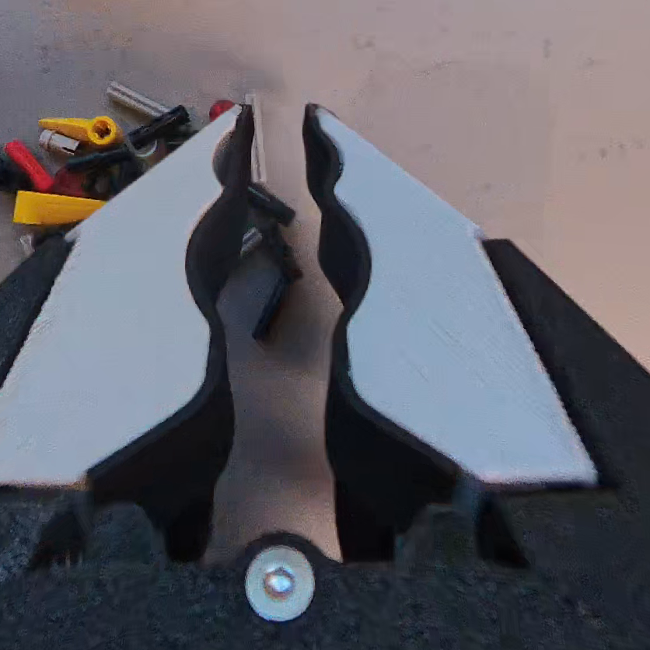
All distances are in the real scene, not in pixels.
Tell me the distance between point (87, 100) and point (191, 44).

32 mm

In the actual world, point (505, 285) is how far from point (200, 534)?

109 mm

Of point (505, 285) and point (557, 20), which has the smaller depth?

point (505, 285)

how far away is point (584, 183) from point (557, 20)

45 mm

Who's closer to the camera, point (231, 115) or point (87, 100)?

point (231, 115)

